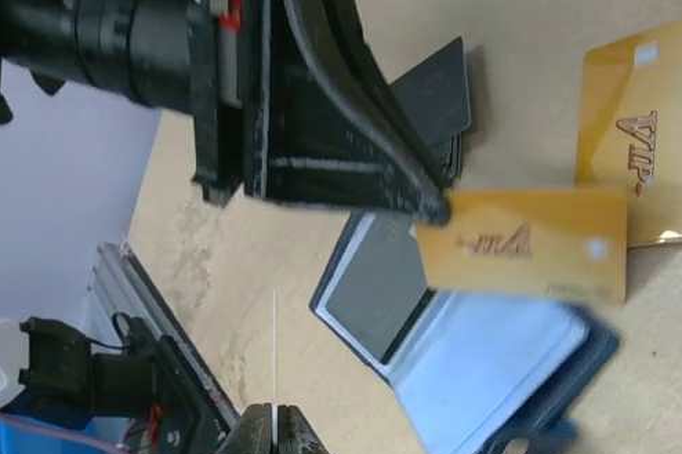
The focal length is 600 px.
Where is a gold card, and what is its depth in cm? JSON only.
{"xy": [657, 73], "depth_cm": 23.1}
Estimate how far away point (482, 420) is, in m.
0.271
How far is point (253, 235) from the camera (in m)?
0.497
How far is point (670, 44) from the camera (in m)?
0.229
